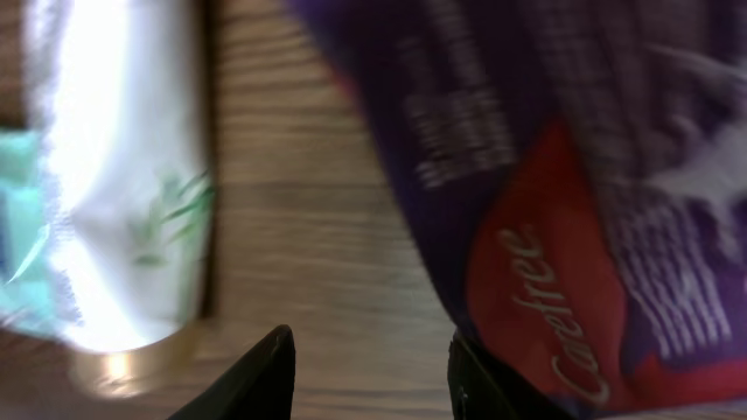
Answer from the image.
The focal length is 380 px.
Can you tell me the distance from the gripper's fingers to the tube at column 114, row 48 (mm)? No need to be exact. 102 mm
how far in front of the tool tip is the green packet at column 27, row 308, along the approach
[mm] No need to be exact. 65 mm
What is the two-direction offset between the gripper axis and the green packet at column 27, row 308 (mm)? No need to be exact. Left: 158 mm, down: 43 mm
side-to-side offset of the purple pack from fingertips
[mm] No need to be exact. Right: 49 mm
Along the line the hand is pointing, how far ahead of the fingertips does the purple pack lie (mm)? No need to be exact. 32 mm
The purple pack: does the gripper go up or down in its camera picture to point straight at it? Up
